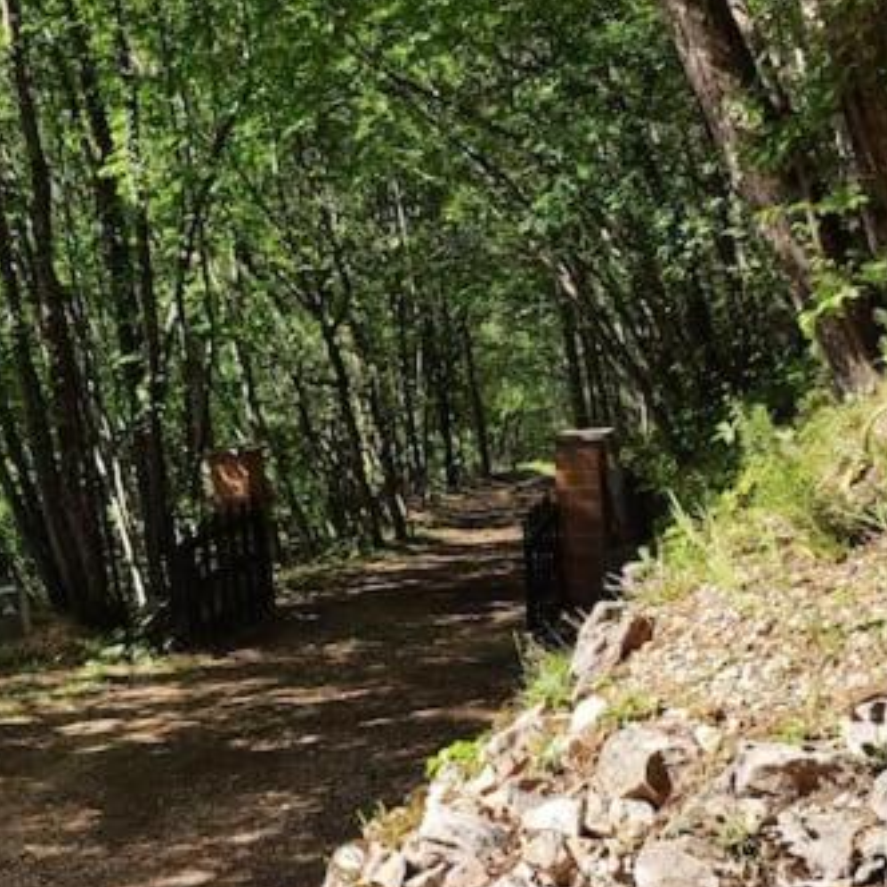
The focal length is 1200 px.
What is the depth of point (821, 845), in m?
2.62
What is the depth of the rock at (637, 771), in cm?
306.2
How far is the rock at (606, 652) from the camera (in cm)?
384.6
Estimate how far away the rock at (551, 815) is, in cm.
309.0
